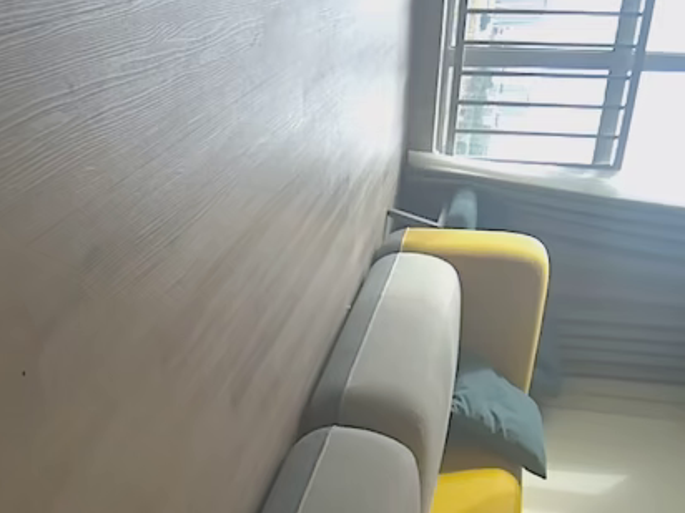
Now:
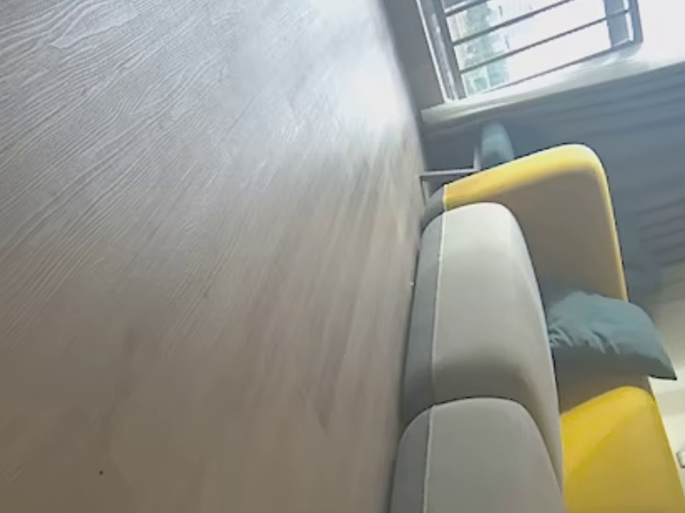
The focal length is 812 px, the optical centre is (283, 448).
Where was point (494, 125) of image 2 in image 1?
[468, 191]
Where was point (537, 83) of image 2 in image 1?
[517, 169]
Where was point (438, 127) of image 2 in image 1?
[419, 172]
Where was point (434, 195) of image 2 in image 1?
[395, 233]
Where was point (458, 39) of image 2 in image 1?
[461, 99]
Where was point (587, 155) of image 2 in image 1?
[539, 250]
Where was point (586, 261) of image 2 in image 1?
[505, 345]
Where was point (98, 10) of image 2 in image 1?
out of view
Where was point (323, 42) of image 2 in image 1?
[350, 50]
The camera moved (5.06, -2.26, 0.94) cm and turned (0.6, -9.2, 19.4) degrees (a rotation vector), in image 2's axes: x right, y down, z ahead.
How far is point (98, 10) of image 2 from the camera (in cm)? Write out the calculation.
Same point in image 1: out of view, so can't triangulate
Estimated depth ≈ 106.0 cm
